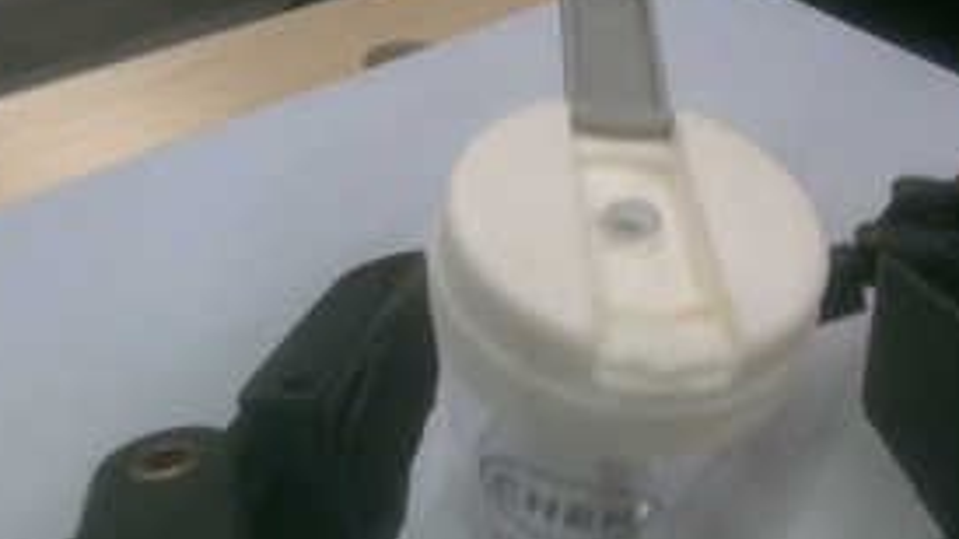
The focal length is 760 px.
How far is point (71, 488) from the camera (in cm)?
21.0
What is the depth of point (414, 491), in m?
0.225
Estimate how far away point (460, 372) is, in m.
0.148
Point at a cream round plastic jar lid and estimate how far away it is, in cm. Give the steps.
Location: (631, 264)
Edges: (438, 226), (808, 331)
Span in the image = √((808 − 438)² + (331 − 226)²) = 385 px
Real span ≈ 7.2 cm
Depth = focal length × real span ÷ span in the image = 760 × 7.2 ÷ 385 = 14.2 cm
